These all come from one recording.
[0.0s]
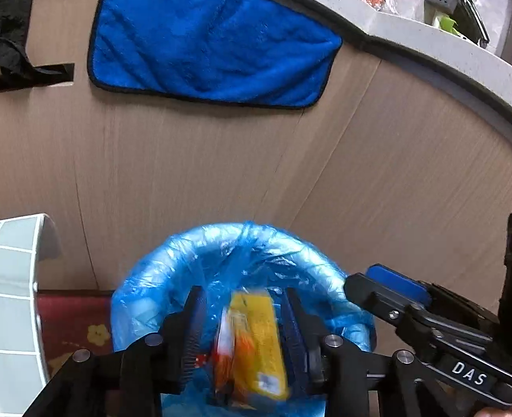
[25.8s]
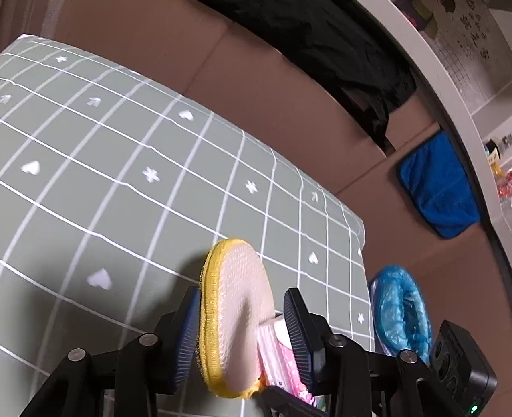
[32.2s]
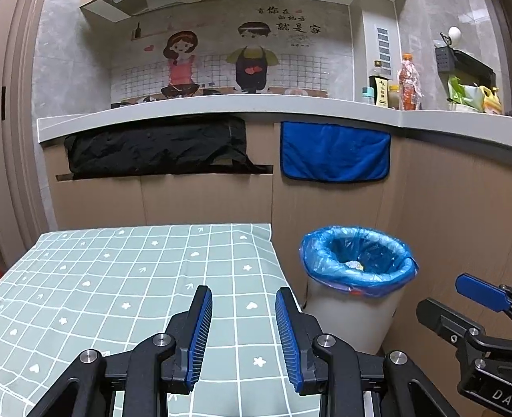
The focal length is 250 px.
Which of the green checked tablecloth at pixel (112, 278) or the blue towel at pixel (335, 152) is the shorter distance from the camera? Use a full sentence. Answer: Looking at the green checked tablecloth at pixel (112, 278) and the blue towel at pixel (335, 152), the camera sits closer to the green checked tablecloth.
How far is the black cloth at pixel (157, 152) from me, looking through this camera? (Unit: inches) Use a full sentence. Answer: The photo places the black cloth at pixel (157, 152) at a depth of 28.0in.
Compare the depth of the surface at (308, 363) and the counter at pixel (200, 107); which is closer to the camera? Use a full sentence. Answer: Looking at the surface at (308, 363) and the counter at pixel (200, 107), what sits nearer the lens is the surface at (308, 363).
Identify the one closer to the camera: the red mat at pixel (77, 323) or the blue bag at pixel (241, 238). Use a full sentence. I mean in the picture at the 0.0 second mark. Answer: Looking at the red mat at pixel (77, 323) and the blue bag at pixel (241, 238), what sits nearer the lens is the blue bag.
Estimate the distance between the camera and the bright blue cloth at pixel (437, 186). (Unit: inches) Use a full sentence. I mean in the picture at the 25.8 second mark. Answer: Seen from the camera, the bright blue cloth at pixel (437, 186) lies at a depth of 19.5in.
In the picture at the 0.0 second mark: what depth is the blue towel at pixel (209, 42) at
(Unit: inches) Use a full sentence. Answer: Seen from the camera, the blue towel at pixel (209, 42) lies at a depth of 10.1in.
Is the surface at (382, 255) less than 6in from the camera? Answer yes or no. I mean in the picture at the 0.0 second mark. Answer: no
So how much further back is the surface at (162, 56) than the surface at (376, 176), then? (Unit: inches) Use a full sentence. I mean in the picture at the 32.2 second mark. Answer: The depth of the surface at (162, 56) minus the depth of the surface at (376, 176) comes out to 15.9in.
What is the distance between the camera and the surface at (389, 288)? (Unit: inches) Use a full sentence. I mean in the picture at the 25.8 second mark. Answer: The camera depth at the surface at (389, 288) is 15.6in.
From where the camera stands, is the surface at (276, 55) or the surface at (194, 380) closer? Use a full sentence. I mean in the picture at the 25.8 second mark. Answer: The surface at (276, 55) and the surface at (194, 380) differ in depth, and the closer of them is the surface at (194, 380).
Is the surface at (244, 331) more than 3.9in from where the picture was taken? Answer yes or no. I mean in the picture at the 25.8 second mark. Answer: yes
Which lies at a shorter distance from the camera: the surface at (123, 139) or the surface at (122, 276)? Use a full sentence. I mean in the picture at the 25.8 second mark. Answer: Depth-wise, of the surface at (123, 139) and the surface at (122, 276), the nearer is the surface at (122, 276).
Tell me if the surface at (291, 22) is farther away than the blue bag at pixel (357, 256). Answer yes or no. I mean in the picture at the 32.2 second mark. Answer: yes
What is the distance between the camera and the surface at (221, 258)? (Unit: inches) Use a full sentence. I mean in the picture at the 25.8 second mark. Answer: The camera depth at the surface at (221, 258) is 5.3in.
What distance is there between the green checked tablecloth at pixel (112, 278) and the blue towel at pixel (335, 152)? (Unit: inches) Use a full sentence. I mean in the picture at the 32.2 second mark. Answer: The vector from the green checked tablecloth at pixel (112, 278) to the blue towel at pixel (335, 152) has a length of 25.8in.
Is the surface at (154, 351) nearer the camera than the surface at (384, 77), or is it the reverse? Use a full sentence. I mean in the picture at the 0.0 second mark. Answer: Of the surface at (154, 351) and the surface at (384, 77), the shallower in depth is the surface at (154, 351).
